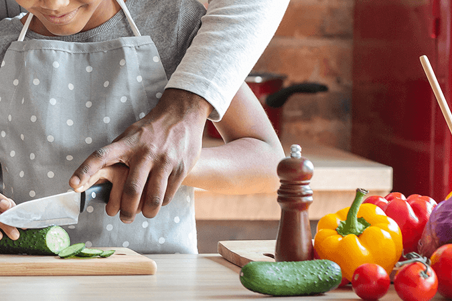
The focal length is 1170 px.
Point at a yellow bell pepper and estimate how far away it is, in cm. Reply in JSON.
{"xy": [358, 237], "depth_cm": 178.7}
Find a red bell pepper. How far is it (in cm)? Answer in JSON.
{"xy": [406, 215], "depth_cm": 185.6}
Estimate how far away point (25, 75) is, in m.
2.119
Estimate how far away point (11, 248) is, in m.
1.921
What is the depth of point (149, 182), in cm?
189.1
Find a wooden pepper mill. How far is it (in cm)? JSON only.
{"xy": [294, 208], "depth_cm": 181.0}
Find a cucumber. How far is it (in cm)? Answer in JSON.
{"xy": [33, 241], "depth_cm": 190.6}
